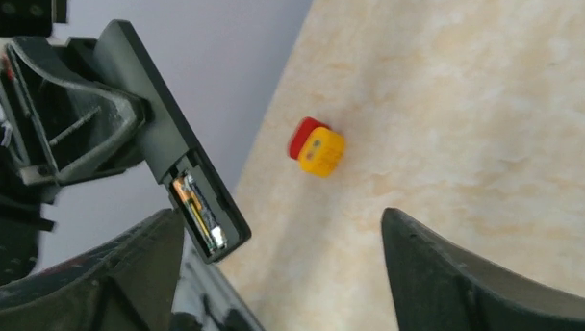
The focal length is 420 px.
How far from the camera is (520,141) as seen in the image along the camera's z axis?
359mm

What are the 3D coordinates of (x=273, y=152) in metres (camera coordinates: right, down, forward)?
(-0.030, -0.021, 0.678)

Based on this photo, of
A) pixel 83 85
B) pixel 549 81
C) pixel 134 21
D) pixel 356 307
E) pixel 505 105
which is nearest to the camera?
pixel 83 85

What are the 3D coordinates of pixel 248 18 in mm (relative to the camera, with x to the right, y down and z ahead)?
(-79, -264, 743)

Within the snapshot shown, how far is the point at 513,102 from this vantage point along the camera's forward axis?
1.230 feet

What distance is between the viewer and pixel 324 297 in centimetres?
49.1

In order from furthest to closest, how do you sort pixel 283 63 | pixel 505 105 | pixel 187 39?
1. pixel 283 63
2. pixel 187 39
3. pixel 505 105

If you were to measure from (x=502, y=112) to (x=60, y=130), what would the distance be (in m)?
0.362

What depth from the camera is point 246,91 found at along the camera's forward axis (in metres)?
0.777

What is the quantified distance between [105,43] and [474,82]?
339mm

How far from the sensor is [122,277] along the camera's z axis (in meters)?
0.094

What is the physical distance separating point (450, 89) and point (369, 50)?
159 mm

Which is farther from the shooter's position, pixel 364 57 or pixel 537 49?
pixel 364 57

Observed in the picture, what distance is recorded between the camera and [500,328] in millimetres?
67

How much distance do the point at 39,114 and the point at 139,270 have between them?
20.3 cm

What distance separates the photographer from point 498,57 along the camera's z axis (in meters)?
0.401

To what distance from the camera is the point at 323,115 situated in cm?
59.9

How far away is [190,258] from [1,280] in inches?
18.34

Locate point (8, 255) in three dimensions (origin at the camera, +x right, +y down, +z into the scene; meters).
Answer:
(-0.230, 0.073, 0.333)

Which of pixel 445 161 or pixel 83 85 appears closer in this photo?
pixel 83 85

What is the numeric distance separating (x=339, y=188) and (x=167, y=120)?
0.333m

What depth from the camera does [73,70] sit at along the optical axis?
0.285 m

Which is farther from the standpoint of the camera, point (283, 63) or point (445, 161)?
point (283, 63)
